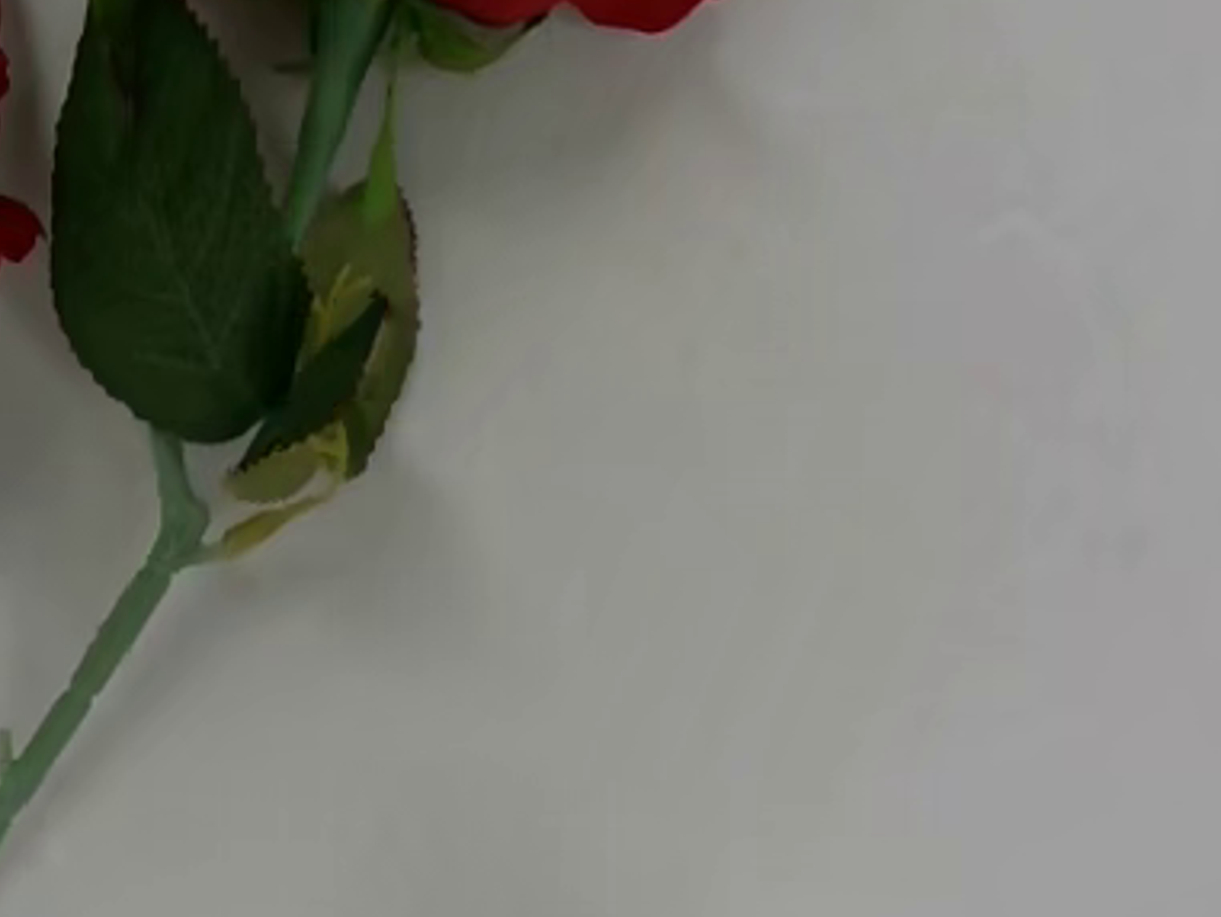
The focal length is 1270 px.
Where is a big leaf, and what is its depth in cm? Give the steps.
Position in the image: (168, 258)
Edges: (90, 16), (227, 437)
Apparent size = √((227 − 90)² + (437 − 16)²) = 443 px
Real size ≈ 5.9 cm
Depth = focal length × real size / apparent size = 1270 × 5.9 / 443 = 16.9 cm
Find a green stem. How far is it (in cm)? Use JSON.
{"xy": [184, 524], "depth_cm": 20.4}
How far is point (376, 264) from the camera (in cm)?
18.3
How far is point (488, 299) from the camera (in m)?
0.202
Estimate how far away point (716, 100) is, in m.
0.191
